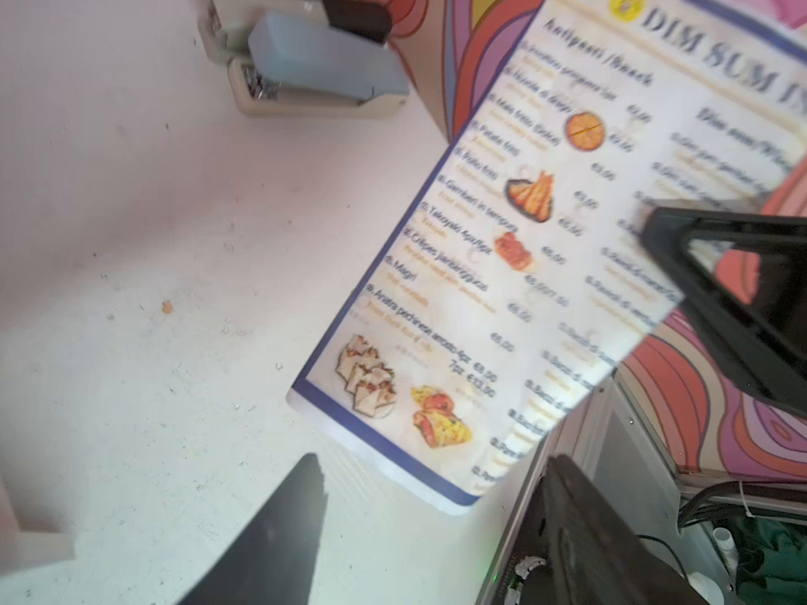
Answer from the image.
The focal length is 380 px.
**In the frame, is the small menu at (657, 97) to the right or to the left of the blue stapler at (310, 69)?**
Right.

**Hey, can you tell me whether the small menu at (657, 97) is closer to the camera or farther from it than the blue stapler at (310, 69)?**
Closer.

